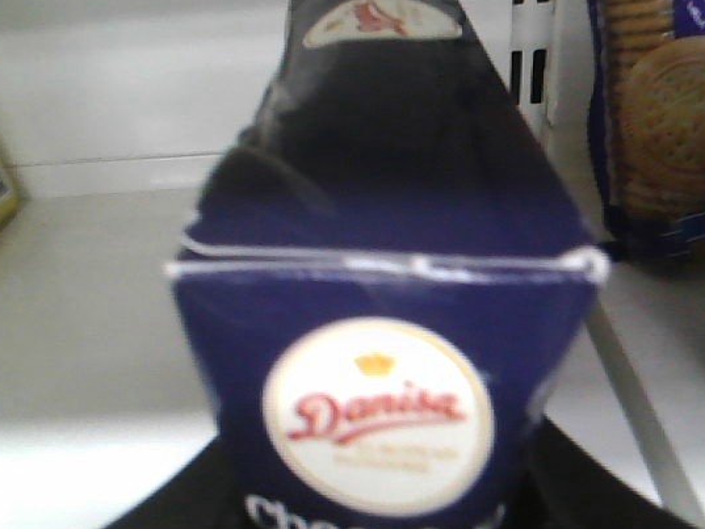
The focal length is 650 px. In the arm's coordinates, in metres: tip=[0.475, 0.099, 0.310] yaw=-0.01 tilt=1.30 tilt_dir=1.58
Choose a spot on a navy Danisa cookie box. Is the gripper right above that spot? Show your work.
Navy Danisa cookie box: pixel (381, 416)
Going straight down, the gripper lands at: (383, 427)
Gap right in the image ≈ 0.002 m
Gap up in the image ≈ -0.037 m
Image right, in the arm's axes = (cos(yaw), sin(yaw)) = (cos(-0.01), sin(-0.01)) = (1.000, -0.010)
Image up, in the arm's axes = (-sin(yaw), cos(yaw)) = (0.010, 1.000)
Move = gap right × image right + gap up × image up = 0.002 × (1.000, -0.010) + (-0.037) × (0.010, 1.000) = (0.002, -0.037) m
New position = tip + move = (0.475, 0.099) + (0.002, -0.037) = (0.477, 0.062) m
Distance to move = √(0.002² + (-0.037)²) = 0.037 m
Lined up (within 0.02 m)? 0.037 ≥ 0.02, so no
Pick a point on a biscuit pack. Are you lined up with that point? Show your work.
Biscuit pack: pixel (683, 114)
Going straight down, the gripper lands at: (383, 427)
Gap right in the image ≈ 0.105 m
Gap up in the image ≈ 0.133 m
Image right, in the arm's axes = (cos(yaw), sin(yaw)) = (cos(-0.01), sin(-0.01)) = (1.000, -0.010)
Image up, in the arm's axes = (-sin(yaw), cos(yaw)) = (0.010, 1.000)
Move = gap right × image right + gap up × image up = 0.105 × (1.000, -0.010) + 0.133 × (0.010, 1.000) = (0.106, 0.132) m
New position = tip + move = (0.475, 0.099) + (0.106, 0.132) = (0.581, 0.231) m
Distance to move = √(0.106² + 0.132²) = 0.169 m
Lined up (within 0.02 m)? 0.169 ≥ 0.02, so no
